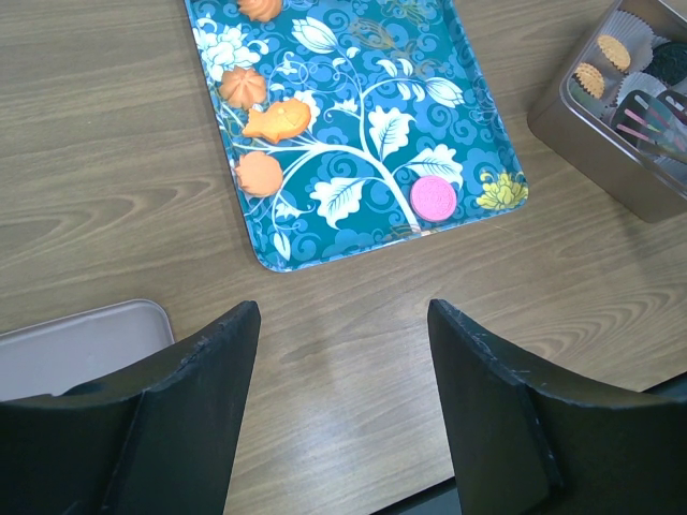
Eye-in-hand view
I want to know how far the grey container at column 642, row 185 is from the camera. -> Looking through the camera, the grey container at column 642, row 185 is about 0.401 metres away.
Exceeds 0.1 metres in width: the pink cookie? -> nope
What's the camera's distance to the tray at column 425, row 118? -> The distance between the camera and the tray at column 425, row 118 comes out to 0.409 metres.
Find the distance between the pink cookie and the camera. -> Relative to the camera, the pink cookie sits at a depth of 0.385 metres.
Estimate, in the real 3D scene, the distance from the grey container at column 642, row 185 to the pink cookie at column 433, row 195. -> The distance from the grey container at column 642, row 185 to the pink cookie at column 433, row 195 is 0.207 metres.
